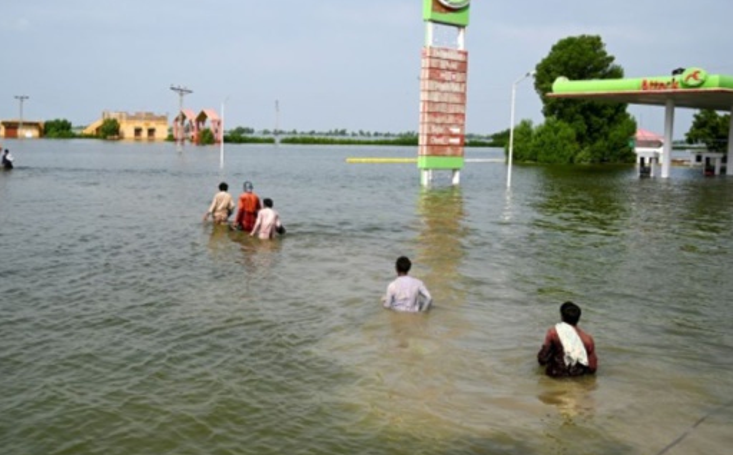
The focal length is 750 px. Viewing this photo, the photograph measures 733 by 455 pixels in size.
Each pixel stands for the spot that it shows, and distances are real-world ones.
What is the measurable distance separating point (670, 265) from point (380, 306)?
901 cm

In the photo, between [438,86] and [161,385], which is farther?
[438,86]

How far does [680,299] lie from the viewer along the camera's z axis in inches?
580

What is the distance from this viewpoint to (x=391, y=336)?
11.6 m

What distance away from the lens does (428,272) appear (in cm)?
1721

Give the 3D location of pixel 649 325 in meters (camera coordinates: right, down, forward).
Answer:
(4.80, 1.66, 12.64)

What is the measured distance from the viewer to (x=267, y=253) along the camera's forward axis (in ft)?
63.0

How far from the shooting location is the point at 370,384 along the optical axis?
9.47m

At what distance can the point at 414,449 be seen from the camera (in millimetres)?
7538

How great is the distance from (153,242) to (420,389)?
44.2 ft

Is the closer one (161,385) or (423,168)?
(161,385)

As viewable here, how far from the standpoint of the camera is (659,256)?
20.0m

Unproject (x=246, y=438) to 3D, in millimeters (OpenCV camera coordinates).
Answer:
(-1240, 2190, 7743)

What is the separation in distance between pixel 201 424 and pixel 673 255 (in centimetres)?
1597

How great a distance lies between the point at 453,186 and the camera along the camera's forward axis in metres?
47.8

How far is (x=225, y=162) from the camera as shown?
79562 mm

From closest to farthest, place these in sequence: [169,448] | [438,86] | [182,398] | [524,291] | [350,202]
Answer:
1. [169,448]
2. [182,398]
3. [524,291]
4. [350,202]
5. [438,86]

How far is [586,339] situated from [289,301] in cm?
598

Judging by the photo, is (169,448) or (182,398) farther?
(182,398)

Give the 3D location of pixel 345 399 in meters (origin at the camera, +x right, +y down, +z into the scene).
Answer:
(-0.25, 2.06, 8.92)

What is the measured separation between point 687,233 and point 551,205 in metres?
11.0

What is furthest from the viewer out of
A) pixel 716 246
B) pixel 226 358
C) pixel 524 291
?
pixel 716 246

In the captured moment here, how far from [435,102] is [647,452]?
129ft
